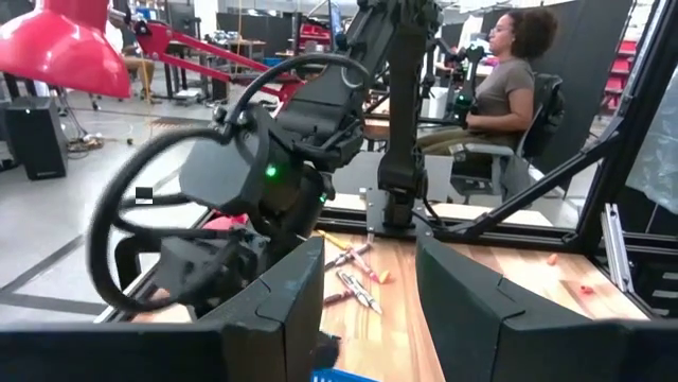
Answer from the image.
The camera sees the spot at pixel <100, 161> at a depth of 3.209 m.
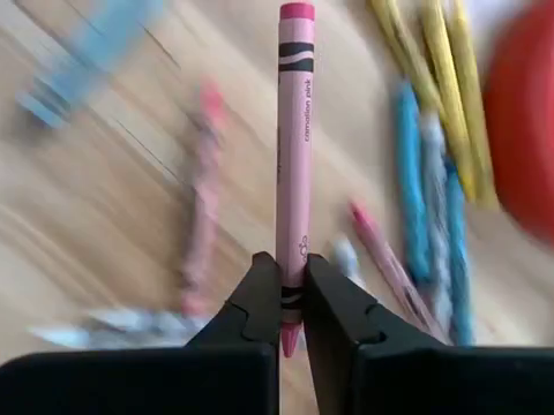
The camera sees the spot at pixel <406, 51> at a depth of 0.163 m.
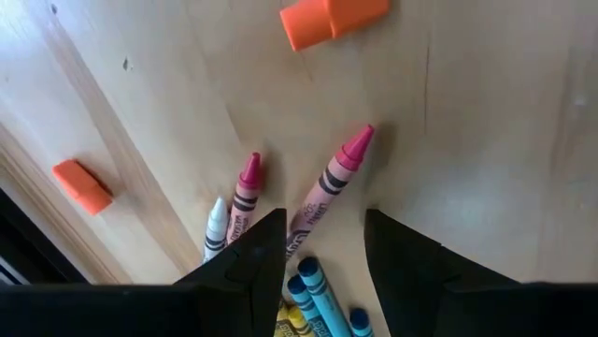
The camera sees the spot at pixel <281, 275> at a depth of 0.090 m.
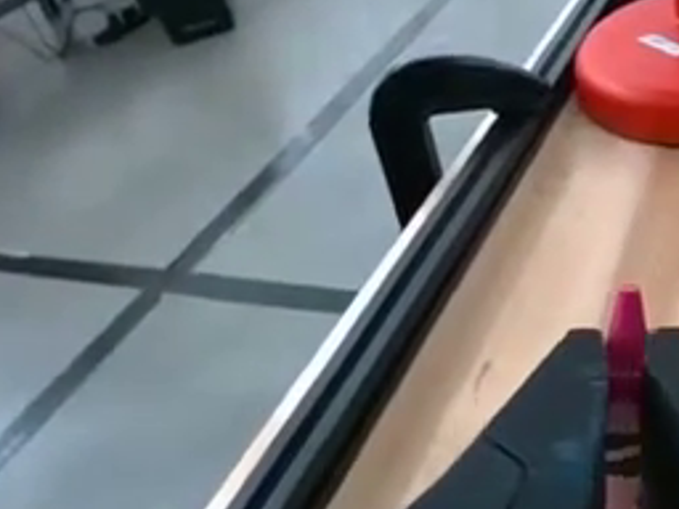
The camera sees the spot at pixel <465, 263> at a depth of 0.377 m.
